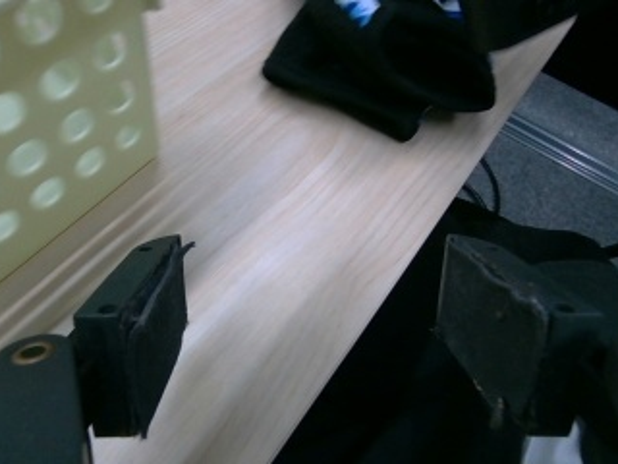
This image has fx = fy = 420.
Which of the spot at <564, 418> or the spot at <213, 45> is the shorter distance from the camera?
=> spot at <564, 418>
Which of the spot at <418, 171> or the spot at <107, 161> is the shorter distance from the camera?
=> spot at <107, 161>
Which of the spot at <420, 403> or the spot at <462, 254> is the shorter distance from the camera?
=> spot at <462, 254>
Say the depth of the spot at <335, 188>. In centimetres, please.
=> 16.1
Find the real distance, not the image one, between the spot at <213, 45> and the spot at <420, 403>. In centimetres, please.
=> 21.5
